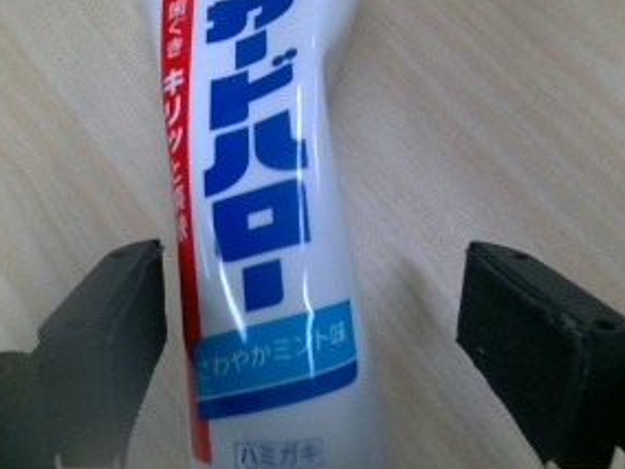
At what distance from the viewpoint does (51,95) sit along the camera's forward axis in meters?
0.126

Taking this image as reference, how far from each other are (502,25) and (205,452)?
5.24 inches

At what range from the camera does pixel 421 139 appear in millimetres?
132

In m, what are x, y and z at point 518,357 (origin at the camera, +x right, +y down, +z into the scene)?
(0.034, 0.020, 0.081)

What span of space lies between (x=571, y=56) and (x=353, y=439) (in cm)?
12.0

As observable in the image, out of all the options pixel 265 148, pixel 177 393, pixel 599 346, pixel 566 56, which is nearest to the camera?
pixel 599 346

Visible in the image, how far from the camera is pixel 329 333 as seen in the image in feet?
0.271

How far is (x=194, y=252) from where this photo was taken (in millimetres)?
86

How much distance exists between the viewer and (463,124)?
0.134m

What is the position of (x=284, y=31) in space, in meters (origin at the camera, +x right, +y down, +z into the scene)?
(-0.006, -0.040, 0.096)

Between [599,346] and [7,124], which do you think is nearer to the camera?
[599,346]

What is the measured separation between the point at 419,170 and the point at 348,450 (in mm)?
76

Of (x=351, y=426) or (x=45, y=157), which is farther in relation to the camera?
(x=45, y=157)

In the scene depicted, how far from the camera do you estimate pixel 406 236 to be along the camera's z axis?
12.7 centimetres

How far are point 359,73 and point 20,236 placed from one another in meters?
0.101

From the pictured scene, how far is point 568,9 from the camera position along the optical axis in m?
0.141

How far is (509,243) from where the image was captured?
12.9 cm

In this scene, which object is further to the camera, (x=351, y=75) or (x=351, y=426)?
(x=351, y=75)

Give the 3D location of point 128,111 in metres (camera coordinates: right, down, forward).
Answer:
(-0.050, -0.034, 0.127)

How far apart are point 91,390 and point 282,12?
0.079 metres

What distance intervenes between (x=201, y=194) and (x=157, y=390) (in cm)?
5.8

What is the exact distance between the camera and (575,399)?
70 millimetres

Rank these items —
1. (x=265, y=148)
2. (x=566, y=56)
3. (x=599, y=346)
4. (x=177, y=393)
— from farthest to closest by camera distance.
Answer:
(x=566, y=56)
(x=177, y=393)
(x=265, y=148)
(x=599, y=346)
